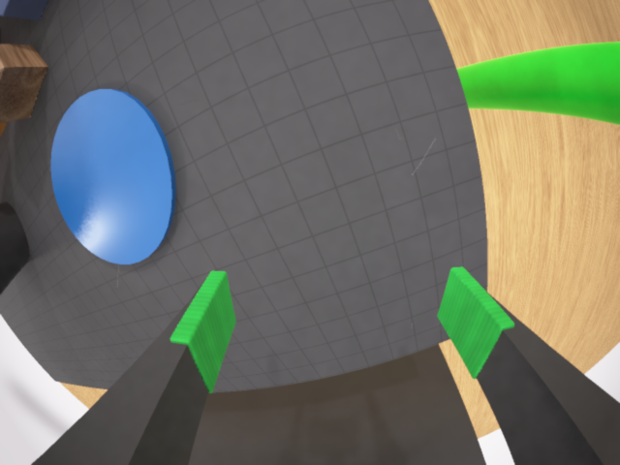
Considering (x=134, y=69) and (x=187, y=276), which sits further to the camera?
(x=187, y=276)

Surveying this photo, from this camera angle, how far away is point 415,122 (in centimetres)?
9.5

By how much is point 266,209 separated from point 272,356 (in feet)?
0.324

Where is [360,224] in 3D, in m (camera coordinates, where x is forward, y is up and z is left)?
(0.114, 0.004, -0.023)

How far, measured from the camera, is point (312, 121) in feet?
0.315

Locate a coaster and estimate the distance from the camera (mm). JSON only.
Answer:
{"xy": [113, 176], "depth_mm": 100}

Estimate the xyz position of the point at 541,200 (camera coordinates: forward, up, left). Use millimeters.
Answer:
(912, 161, -1145)

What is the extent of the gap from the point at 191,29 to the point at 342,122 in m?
0.078

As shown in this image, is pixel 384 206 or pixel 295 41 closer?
pixel 295 41

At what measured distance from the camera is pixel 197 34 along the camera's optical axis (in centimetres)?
7.9

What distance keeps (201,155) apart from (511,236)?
136.6 centimetres

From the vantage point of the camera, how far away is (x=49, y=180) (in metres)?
0.103

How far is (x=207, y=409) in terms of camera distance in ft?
1.358

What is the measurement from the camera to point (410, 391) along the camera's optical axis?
32.3 centimetres

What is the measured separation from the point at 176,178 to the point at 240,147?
3.4 cm

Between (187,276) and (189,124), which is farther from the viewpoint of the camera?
(187,276)

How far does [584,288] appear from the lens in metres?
1.170

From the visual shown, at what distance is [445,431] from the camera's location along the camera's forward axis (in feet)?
0.793
